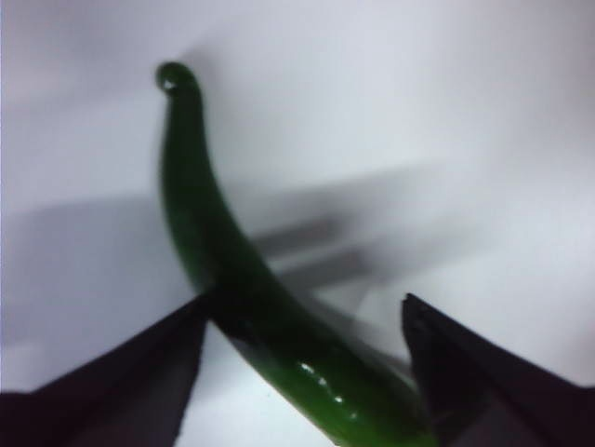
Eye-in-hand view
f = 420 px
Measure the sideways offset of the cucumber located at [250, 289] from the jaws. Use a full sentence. The side offset from the fingertips to the cucumber located at [250, 289] works out to 15 mm left.
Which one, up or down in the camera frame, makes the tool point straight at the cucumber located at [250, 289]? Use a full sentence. In the wrist camera image, pointing straight at the cucumber located at [250, 289] requires the gripper to move up.
